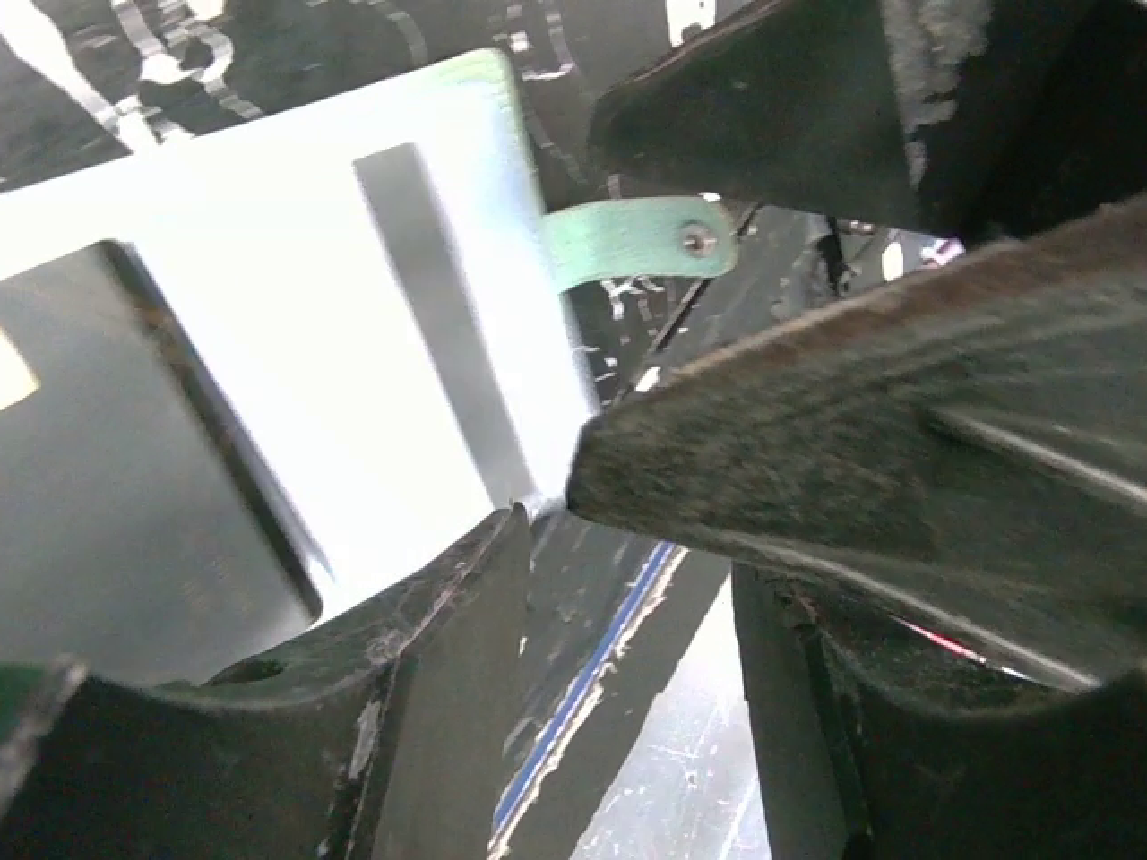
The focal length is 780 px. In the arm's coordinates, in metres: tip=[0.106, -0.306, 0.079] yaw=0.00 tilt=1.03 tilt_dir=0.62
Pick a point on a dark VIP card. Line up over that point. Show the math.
Dark VIP card: pixel (99, 541)
Going straight down, the gripper lands at: (428, 462)
Error right in the image: about -0.068 m
Error up in the image: about 0.008 m (as if seen from straight overhead; perspective puts the point's pixel below the landing spot)
Image right, in the arm's axes = (cos(yaw), sin(yaw)) = (cos(0.00), sin(0.00)) = (1.000, 0.000)
Image up, in the arm's axes = (-sin(yaw), cos(yaw)) = (0.000, 1.000)
Move = error right * image right + error up * image up = -0.068 * (1.000, 0.000) + 0.008 * (0.000, 1.000) = (-0.068, 0.008) m
New position = tip + move = (0.106, -0.306) + (-0.068, 0.008) = (0.038, -0.298) m
Distance to move = sqrt((-0.068)^2 + 0.008^2) = 0.068 m
Lined up to begin with (within 0.02 m)? 0.068 >= 0.02, so no
